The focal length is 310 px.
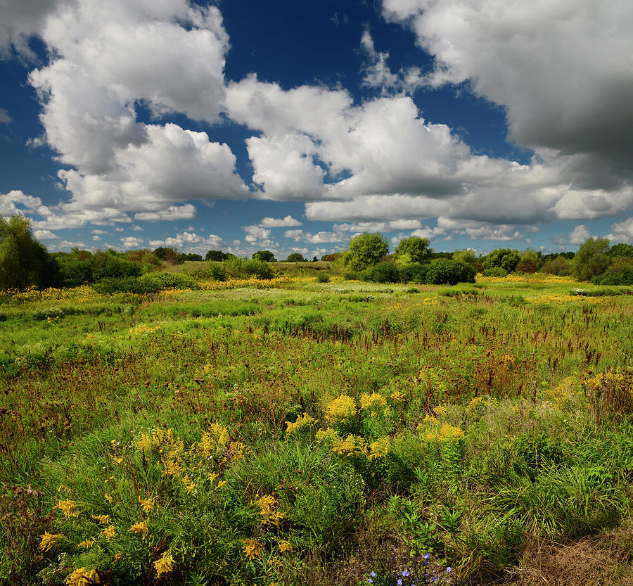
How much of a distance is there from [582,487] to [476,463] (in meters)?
0.78

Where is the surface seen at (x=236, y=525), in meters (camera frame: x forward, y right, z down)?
(2.45, -0.64, 1.85)

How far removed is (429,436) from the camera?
2922mm

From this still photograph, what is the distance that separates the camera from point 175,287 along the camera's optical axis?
2789 centimetres

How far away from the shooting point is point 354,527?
253cm

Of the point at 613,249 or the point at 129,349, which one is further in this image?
the point at 613,249

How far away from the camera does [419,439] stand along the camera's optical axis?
129 inches

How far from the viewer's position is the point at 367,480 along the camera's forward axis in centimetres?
296

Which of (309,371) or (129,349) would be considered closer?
(309,371)

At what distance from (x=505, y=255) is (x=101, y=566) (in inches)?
2916

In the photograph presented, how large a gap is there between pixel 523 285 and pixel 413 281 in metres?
10.7

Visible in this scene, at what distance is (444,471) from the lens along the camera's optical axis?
2.85 meters

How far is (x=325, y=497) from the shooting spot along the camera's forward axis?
2.51 m

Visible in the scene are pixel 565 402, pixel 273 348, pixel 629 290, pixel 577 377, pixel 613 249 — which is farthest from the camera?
pixel 613 249

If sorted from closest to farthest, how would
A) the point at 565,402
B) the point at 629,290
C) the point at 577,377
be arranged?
the point at 565,402 → the point at 577,377 → the point at 629,290

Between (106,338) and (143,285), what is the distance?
17.0 meters

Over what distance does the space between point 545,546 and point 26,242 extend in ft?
116

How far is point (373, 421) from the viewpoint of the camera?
145 inches

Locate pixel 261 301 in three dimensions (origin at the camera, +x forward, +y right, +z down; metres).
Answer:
(17.31, -3.07, 0.47)

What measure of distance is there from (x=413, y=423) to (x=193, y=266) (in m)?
41.8

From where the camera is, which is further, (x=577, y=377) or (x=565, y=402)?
(x=577, y=377)

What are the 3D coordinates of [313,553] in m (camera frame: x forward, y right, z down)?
(2.31, -0.02, 1.95)

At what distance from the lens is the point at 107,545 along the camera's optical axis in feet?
7.70
